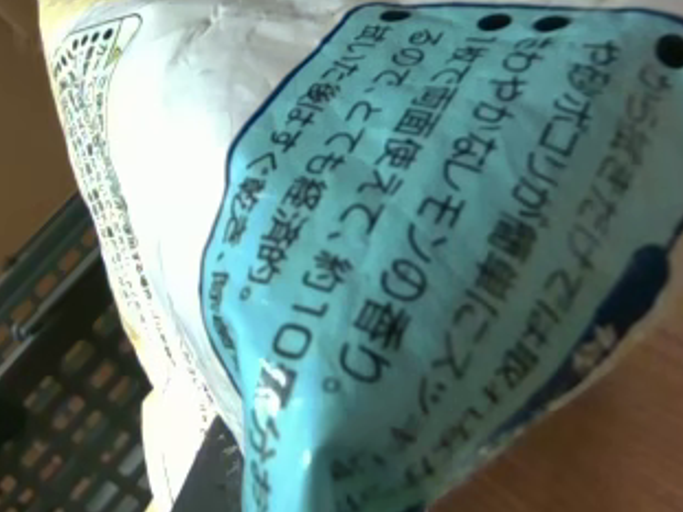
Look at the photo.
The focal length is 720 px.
extra depth of the surface at x=18, y=297 over the surface at x=258, y=475: 64.6 centimetres
camera range to the surface at x=504, y=504: 49.3 centimetres
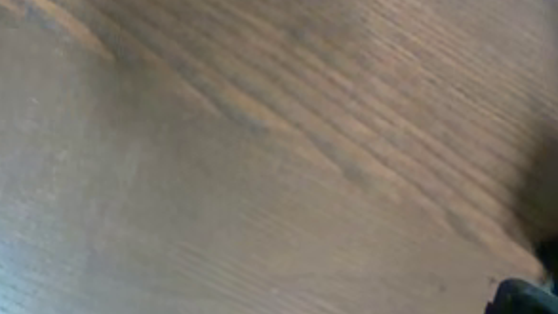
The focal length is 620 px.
camera range to the surface at x=347, y=292: 40.9 centimetres
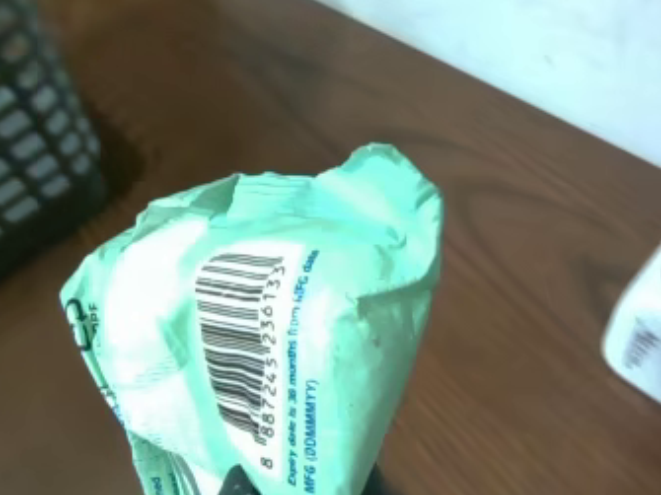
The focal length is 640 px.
camera range to the surface at x=350, y=468: 7.6 centimetres
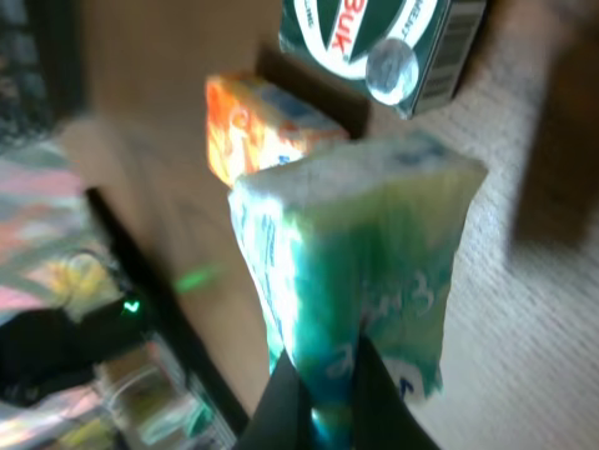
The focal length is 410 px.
camera range to the surface at x=185, y=314: 45.5 centimetres
